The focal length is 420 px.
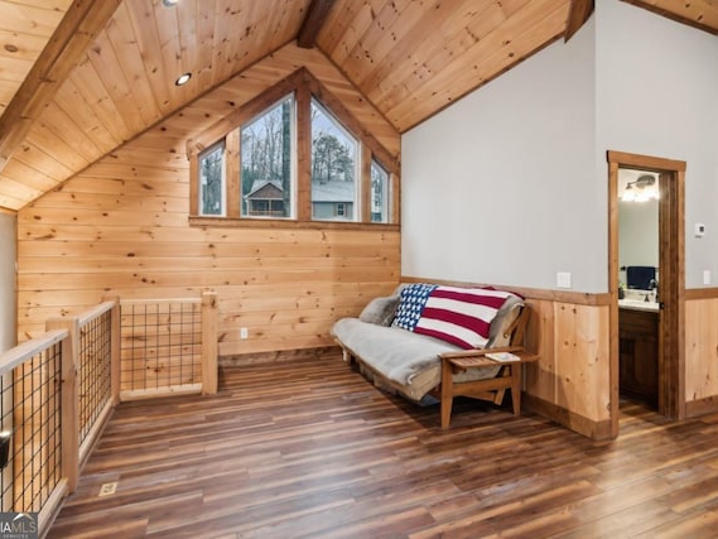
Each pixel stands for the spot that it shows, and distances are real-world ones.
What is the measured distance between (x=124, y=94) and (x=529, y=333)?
374cm

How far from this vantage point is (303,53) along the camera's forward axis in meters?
5.01

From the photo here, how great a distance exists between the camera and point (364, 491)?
2.25 m

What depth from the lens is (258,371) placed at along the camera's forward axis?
449cm

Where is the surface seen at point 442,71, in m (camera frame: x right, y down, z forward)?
(0.81, -1.93, 4.09)

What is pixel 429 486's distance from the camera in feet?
7.50

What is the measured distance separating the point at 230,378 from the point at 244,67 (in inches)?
132

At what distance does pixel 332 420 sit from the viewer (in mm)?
3189

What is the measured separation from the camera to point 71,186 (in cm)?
413

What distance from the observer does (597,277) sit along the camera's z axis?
2.87m

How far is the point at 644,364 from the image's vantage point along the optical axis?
12.1ft

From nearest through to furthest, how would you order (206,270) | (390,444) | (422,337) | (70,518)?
1. (70,518)
2. (390,444)
3. (422,337)
4. (206,270)

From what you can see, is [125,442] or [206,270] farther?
[206,270]

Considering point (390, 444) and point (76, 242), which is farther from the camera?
point (76, 242)

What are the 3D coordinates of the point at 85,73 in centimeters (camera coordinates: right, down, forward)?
(-169, -121, 261)

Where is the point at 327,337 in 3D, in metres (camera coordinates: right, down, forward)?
(-0.38, 0.83, 5.15)

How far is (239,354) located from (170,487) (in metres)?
2.50

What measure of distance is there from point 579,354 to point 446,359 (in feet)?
3.11

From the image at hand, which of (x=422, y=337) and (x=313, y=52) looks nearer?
(x=422, y=337)

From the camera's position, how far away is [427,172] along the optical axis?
488cm

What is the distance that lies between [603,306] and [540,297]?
0.50 metres

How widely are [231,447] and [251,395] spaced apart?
100 cm

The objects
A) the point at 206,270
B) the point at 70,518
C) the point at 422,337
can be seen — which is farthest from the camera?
the point at 206,270
